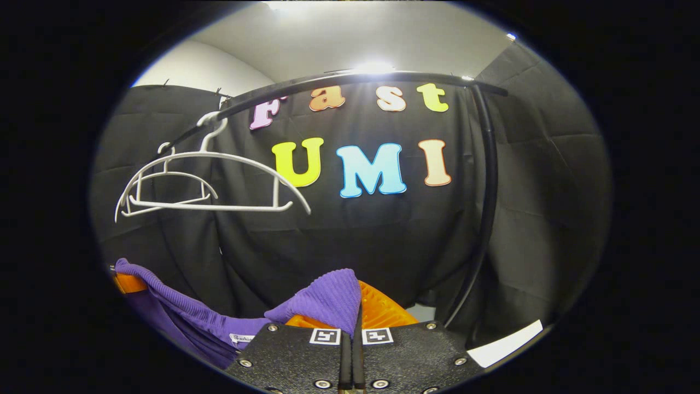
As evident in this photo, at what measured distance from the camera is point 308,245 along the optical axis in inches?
37.01

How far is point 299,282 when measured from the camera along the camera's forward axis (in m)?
0.95

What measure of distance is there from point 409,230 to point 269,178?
0.88m

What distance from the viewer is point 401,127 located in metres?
0.92

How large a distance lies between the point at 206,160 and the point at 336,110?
947mm

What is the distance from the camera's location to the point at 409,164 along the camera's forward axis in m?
0.93

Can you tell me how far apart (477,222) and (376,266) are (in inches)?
25.14

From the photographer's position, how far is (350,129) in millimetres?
935

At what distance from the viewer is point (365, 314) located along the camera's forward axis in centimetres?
8.9

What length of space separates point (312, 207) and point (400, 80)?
33.66 inches

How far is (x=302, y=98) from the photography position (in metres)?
0.95

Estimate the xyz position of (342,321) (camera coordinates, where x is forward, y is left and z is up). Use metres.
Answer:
(0.080, 0.005, -0.079)

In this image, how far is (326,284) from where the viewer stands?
0.366ft

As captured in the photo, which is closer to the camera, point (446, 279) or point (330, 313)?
point (330, 313)

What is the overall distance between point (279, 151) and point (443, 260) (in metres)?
1.29

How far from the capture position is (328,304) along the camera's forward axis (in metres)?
0.09

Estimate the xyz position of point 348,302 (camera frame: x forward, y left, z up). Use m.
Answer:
(0.097, 0.002, -0.075)

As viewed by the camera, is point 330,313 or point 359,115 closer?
point 330,313

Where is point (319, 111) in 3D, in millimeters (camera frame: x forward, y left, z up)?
(941, 196, 624)

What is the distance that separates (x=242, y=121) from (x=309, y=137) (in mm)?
566
